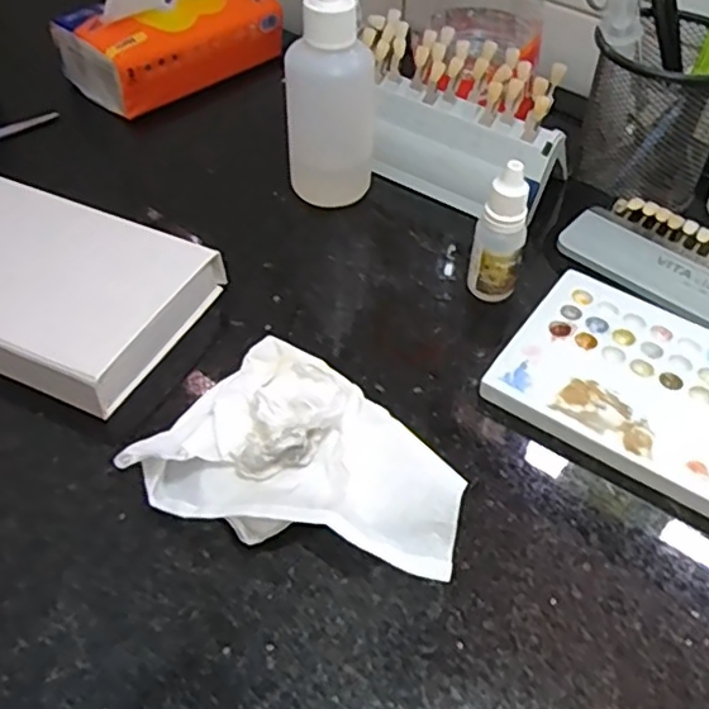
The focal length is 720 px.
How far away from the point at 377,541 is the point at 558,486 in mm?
86

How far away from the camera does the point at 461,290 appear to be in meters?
0.375

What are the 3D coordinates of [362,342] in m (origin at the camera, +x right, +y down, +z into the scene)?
(0.004, -0.006, 0.352)

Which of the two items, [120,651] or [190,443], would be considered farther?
[190,443]

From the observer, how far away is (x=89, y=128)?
64.5 cm

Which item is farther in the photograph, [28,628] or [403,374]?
[403,374]

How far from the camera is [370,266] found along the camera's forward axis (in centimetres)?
38.8

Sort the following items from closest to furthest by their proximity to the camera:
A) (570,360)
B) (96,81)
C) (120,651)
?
(120,651)
(570,360)
(96,81)

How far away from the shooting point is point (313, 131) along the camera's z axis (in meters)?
0.386

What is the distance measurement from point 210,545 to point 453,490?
3.76 inches

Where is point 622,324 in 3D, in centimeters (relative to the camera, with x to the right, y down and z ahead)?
(13.1, -1.5, 34.4)

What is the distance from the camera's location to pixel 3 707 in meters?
0.247

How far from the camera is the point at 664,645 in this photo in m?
0.255

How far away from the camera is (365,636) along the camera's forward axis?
25.9 cm

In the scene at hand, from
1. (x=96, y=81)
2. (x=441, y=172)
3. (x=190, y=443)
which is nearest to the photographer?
(x=190, y=443)

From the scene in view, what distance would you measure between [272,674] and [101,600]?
6.8 cm

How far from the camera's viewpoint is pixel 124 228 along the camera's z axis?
0.373 meters

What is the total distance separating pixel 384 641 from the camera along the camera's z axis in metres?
0.258

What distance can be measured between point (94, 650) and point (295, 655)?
0.224 feet

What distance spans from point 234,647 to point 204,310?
165 millimetres

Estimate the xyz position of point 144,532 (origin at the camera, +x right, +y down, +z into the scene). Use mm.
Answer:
(-79, 67, 286)
